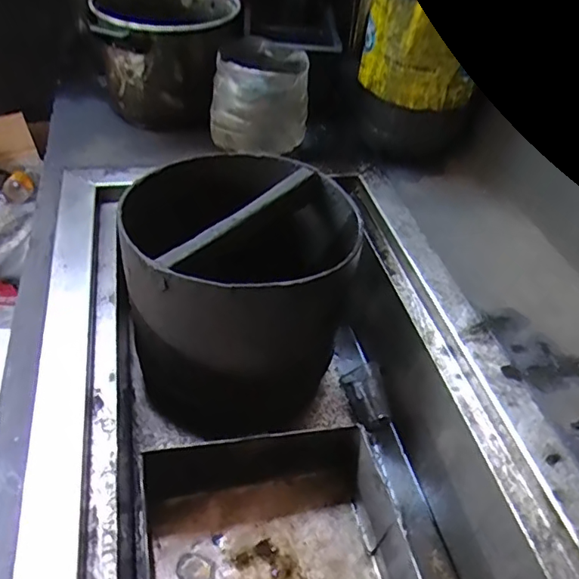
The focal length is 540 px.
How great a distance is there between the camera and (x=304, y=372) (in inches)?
29.54

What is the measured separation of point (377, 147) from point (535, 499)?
610mm

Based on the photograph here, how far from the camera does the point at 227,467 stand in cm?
65.1

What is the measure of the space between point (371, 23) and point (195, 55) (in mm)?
290

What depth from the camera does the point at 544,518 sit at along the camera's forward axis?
21.11 inches

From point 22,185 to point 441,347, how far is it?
1100 mm

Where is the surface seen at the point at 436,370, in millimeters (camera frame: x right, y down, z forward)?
(183, 100, 671)

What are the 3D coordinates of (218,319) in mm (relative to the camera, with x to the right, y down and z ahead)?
(-82, 34, 621)

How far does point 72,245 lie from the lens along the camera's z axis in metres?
0.73

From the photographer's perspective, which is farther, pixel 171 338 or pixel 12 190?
pixel 12 190

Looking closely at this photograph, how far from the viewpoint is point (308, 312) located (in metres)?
0.67

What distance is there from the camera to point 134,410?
779 millimetres

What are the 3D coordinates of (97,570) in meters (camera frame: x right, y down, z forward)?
(-0.167, 0.244, 0.468)

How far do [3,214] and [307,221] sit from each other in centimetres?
83.5

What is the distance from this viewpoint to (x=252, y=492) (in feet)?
2.30

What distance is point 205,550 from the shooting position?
65.3 cm

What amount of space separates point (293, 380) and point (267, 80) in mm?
457

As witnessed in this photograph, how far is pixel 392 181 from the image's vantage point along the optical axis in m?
0.92

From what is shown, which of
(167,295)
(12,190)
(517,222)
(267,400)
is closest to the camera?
(167,295)

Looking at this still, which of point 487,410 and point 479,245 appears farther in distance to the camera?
point 479,245

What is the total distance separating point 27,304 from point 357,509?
0.49m

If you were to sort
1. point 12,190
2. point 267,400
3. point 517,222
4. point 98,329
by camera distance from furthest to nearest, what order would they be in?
point 12,190, point 517,222, point 267,400, point 98,329

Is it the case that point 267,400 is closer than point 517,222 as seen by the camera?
Yes
